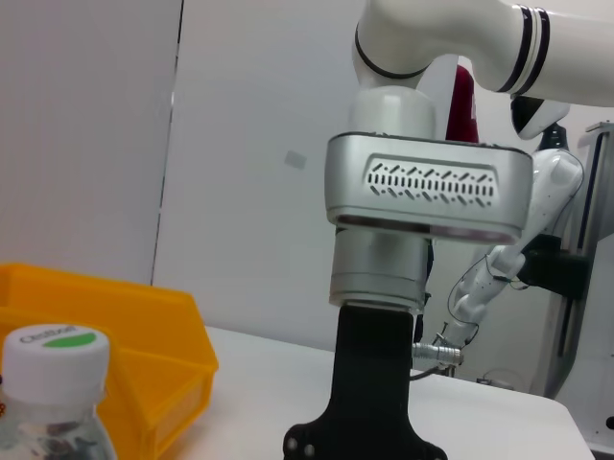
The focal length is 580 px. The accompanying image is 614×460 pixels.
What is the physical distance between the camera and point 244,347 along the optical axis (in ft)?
2.581

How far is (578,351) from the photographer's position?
6.082 feet

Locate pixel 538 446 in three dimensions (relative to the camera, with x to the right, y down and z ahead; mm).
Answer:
(244, 220, 605)

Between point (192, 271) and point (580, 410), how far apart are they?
1.529 meters

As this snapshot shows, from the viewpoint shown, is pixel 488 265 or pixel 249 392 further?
pixel 488 265

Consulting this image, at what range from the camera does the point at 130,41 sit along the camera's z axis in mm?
747

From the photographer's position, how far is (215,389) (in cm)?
63.0

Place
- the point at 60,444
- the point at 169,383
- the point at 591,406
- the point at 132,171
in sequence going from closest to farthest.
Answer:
the point at 60,444, the point at 169,383, the point at 132,171, the point at 591,406

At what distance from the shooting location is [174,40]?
850mm

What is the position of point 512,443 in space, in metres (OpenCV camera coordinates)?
(0.216, 0.215, 0.601)

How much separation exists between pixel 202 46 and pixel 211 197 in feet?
0.715

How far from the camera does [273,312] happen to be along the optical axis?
866 millimetres

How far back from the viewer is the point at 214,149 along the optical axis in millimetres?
857

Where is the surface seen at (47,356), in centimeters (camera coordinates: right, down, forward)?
(-7.7, 3.8, 18.0)

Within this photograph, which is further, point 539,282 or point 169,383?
point 539,282

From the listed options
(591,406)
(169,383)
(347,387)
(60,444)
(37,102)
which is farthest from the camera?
(591,406)

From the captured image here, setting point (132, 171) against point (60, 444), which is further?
point (132, 171)

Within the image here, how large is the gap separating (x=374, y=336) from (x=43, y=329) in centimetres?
21.3

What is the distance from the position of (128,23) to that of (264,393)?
0.482 m

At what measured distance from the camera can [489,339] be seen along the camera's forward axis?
228.1 cm

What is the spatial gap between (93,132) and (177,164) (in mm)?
177

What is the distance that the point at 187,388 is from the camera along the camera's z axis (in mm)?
471

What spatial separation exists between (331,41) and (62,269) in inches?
18.27
